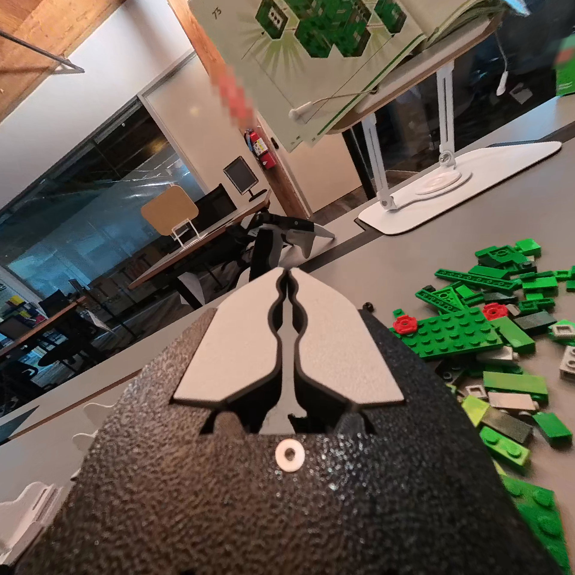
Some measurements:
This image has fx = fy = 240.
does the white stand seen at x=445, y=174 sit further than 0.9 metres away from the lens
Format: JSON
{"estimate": false}

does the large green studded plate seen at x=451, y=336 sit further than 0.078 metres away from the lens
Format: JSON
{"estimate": true}

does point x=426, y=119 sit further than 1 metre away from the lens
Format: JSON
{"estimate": true}

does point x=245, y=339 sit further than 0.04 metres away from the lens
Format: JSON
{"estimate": true}

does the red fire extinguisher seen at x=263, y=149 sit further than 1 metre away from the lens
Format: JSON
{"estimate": true}

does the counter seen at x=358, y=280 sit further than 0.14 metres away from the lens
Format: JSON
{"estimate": true}

